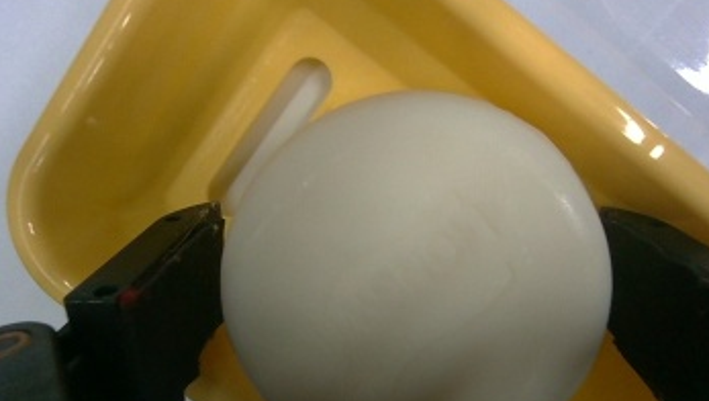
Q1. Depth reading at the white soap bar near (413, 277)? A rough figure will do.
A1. 0.07 metres

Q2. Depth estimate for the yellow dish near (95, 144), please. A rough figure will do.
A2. 0.09 metres

